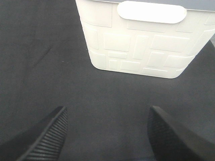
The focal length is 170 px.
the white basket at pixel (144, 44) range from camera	28.9 cm.
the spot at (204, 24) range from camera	24.1 cm.
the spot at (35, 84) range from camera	37.4 cm.
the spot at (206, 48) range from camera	42.5 cm.
